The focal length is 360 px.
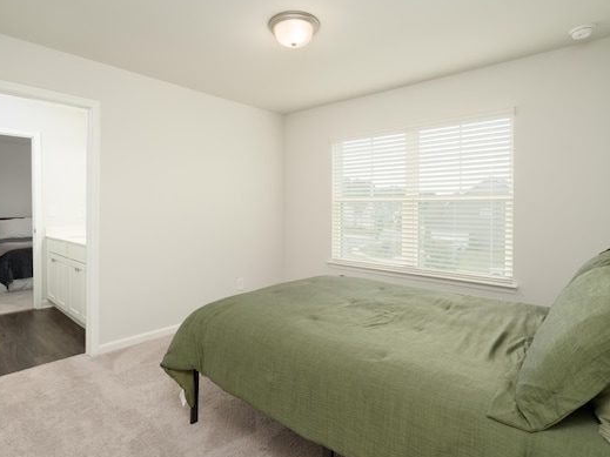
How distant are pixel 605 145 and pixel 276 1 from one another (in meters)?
2.46

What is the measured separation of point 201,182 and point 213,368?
2327 mm

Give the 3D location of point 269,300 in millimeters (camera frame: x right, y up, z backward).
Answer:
(-218, -437, -2197)

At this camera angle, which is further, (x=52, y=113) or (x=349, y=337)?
(x=52, y=113)

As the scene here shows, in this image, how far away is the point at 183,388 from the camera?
6.72 ft

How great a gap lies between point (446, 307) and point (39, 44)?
3.40 metres

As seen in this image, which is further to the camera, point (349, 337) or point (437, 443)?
point (349, 337)

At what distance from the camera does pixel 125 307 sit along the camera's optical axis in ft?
10.5

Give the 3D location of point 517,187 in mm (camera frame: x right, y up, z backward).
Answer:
(1719, 333, -3007)

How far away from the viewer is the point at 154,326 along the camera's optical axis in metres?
3.44

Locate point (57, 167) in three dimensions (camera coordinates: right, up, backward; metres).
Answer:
(-3.13, 0.77, -4.43)

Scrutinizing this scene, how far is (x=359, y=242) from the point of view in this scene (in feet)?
13.3

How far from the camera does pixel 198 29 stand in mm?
2411

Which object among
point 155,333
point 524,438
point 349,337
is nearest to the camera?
point 524,438

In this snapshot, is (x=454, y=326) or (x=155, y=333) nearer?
(x=454, y=326)

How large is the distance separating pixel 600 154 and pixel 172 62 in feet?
10.9

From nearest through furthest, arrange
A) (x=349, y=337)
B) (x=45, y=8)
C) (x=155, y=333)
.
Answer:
(x=349, y=337)
(x=45, y=8)
(x=155, y=333)

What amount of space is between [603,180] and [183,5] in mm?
3052

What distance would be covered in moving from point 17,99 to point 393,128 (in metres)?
4.19

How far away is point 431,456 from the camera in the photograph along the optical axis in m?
1.16

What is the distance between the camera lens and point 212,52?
2.75m

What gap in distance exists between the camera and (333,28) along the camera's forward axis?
243 centimetres

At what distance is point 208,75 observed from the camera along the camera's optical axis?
3.24 meters
